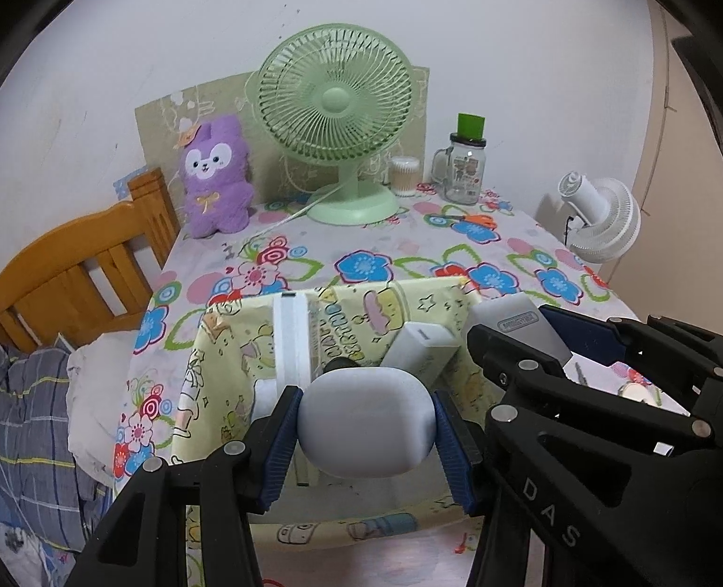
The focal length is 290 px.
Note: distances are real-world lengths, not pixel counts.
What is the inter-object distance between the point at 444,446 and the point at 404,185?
0.554 metres

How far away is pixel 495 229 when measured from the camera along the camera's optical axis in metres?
0.472

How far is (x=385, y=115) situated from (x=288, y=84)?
0.441ft

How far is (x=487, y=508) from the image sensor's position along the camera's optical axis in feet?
0.173

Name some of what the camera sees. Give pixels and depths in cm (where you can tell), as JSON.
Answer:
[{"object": "upright white remote", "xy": [292, 340], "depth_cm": 15.2}, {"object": "pale rounded case", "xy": [365, 424], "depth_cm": 9.7}, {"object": "yellow cartoon-print fabric bin", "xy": [229, 365], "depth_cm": 19.4}, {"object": "tilted white charger block", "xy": [422, 349], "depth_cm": 19.1}, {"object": "grey adapter", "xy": [515, 331]}]

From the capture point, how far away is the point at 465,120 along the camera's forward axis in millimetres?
447

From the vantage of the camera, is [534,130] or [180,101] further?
[534,130]

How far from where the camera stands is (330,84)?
0.955ft

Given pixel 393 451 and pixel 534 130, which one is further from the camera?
pixel 534 130

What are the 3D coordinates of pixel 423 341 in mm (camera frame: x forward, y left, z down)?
(194, -43, 32)

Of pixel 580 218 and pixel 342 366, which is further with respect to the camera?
pixel 580 218

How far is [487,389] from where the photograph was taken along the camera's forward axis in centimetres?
17.4

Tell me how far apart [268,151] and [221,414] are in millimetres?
511

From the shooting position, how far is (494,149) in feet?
2.065

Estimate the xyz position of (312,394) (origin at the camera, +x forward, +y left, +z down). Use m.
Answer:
(0.106, 0.019, 0.039)

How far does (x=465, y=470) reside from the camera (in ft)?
0.206

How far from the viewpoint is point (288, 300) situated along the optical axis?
153 millimetres

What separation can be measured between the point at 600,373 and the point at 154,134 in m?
0.808
